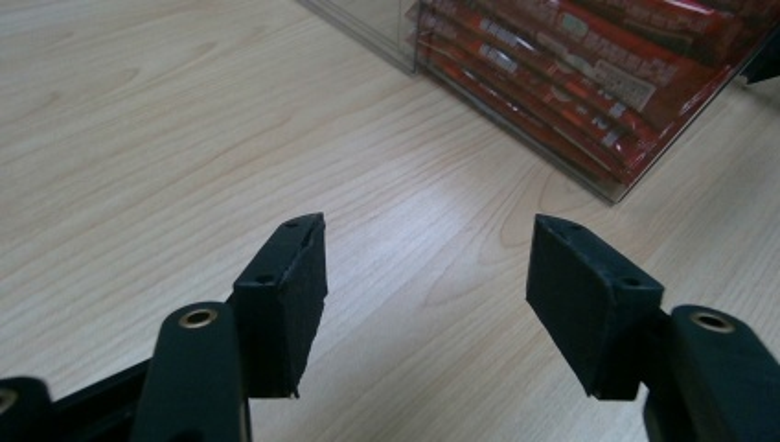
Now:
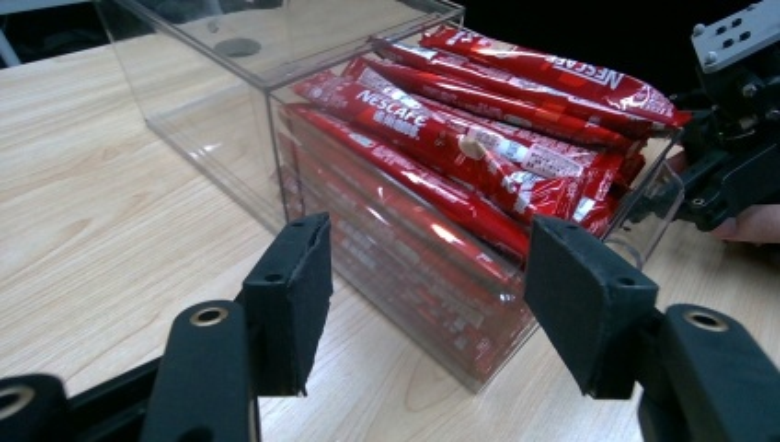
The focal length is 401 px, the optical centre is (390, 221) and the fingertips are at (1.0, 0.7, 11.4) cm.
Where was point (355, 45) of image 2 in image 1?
out of view
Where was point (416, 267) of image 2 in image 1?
[579, 44]
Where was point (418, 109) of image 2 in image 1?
out of view
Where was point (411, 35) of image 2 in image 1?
out of view
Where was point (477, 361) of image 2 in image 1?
[628, 158]
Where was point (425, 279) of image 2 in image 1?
[585, 60]
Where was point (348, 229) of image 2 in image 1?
[492, 28]
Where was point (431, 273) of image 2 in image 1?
[598, 45]
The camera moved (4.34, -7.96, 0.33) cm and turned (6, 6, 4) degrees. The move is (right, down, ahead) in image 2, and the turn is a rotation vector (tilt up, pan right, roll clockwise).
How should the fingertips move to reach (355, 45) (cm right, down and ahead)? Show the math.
Match in image 1: out of view, so can't triangulate
Depth by eye ≈ 21.5 cm
Right of the camera = (x - centre x) · depth / focal length = (355 - 390) · 21.5 / 401 = -1.9 cm
Down from the camera = (y - centre y) · depth / focal length = (45 - 221) · 21.5 / 401 = -9.4 cm
Offset = (right, down, depth) - fingertips = (-1.9, -9.4, 21.5) - (1.0, 0.7, 11.4) = (-2.9, -10.1, 10.1) cm
Between the fingers? no
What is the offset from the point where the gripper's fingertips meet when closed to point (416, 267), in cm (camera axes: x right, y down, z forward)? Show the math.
Match in image 1: (579, 44)
Lens distortion: small
With the camera's turn undone = (579, 44) rotated by (-6, -6, -4) degrees = (513, 88)
Shift in y = 88 - 267 = -179 px
Pixels from centre = 88 - 221 = -133 px
Depth = (focal length · move down - pixels from centre · move ahead) / shift = (401 · (-7.96) - (-133) · 0.33) / (-179) = (-3191.96 - (-43.89)) / (-179) = -3148.07 / (-179) = 17.6 cm
Right of the camera = (x - centre x) · depth / focal length = (416 - 390) · 17.6 / 401 = 1.1 cm
Down from the camera = (y - centre y) · depth / focal length = (267 - 221) · 17.6 / 401 = 2.0 cm
Offset = (right, down, depth) - fingertips = (1.1, 2.0, 17.6) - (1.0, 0.7, 11.4) = (0.1, 1.3, 6.2) cm
Between the fingers? no
